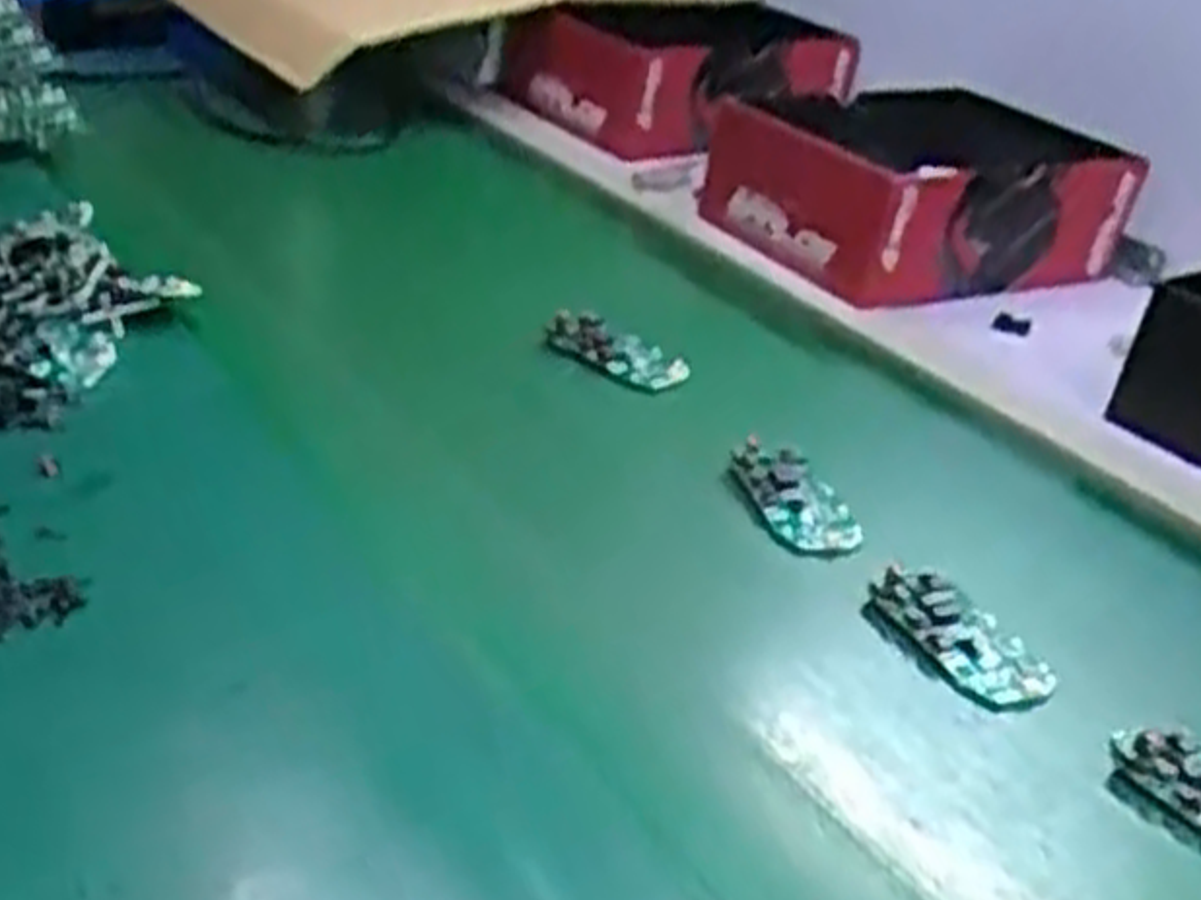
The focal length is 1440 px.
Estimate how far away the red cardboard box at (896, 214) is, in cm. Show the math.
Edges: (697, 208), (1145, 182)
Actual size ≈ 32.6 cm
Apparent size = √((1145 − 697)² + (208 − 182)²) = 449 px
Depth = focal length × actual size / apparent size = 1440 × 32.6 / 449 = 104.6 cm
